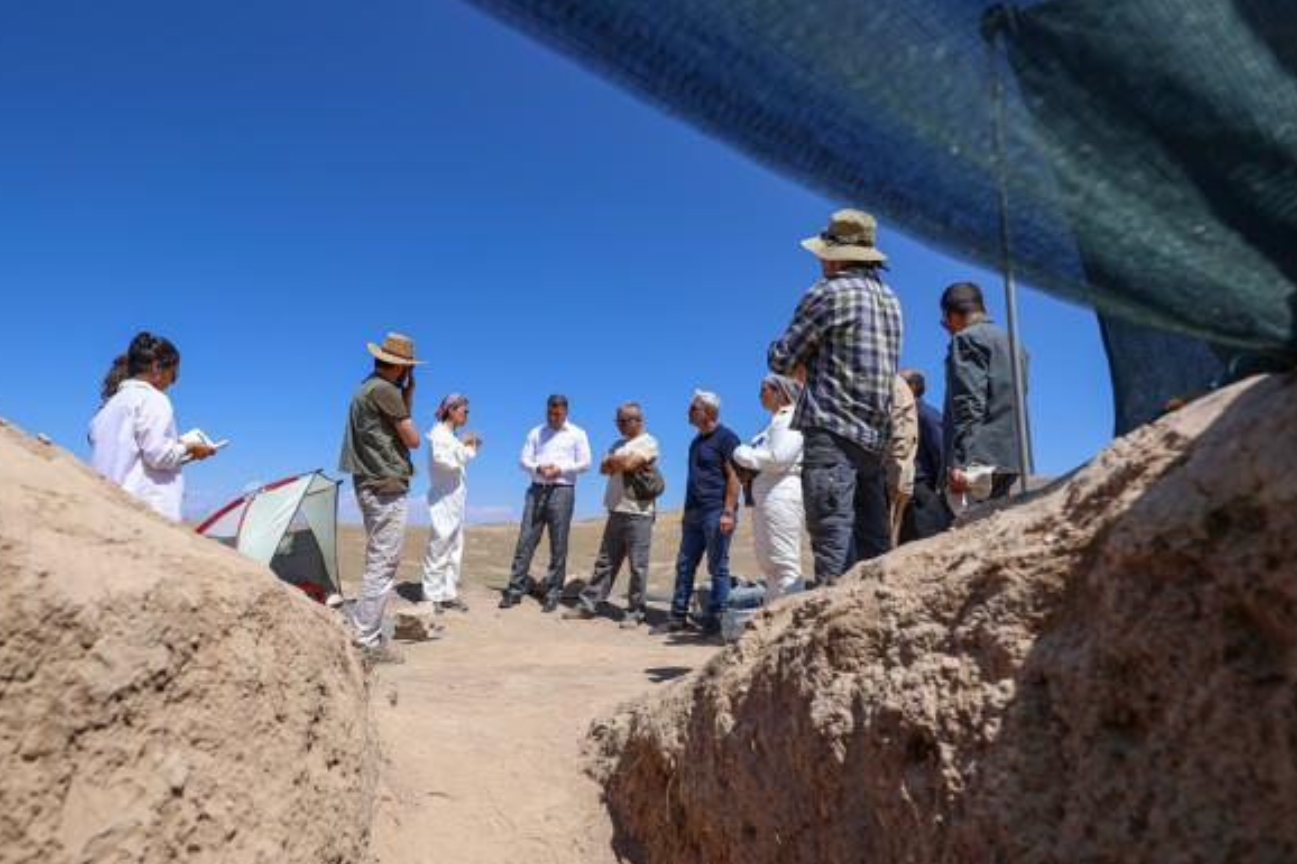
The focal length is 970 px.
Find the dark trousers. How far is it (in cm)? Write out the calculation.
Location: (842, 501)
Endpoints: (833, 432), (851, 566)
Size in pixels = sqrt((851 - 833)^2 + (566 - 432)^2) = 135 px
True size: about 69.8 cm
Distance from the camera = focal length * true size / size in pixels = 970 * 69.8 / 135 = 501.5 cm
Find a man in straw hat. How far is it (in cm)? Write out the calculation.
Location: (844, 389)
Endpoints: (835, 577), (844, 209)
Size in pixels = sqrt((844 - 835)^2 + (577 - 209)^2) = 368 px
True size: about 186.4 cm
Distance from the camera = focal length * true size / size in pixels = 970 * 186.4 / 368 = 491.3 cm
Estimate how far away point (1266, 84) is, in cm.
228.7
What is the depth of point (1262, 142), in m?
2.327
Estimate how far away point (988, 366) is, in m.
5.003
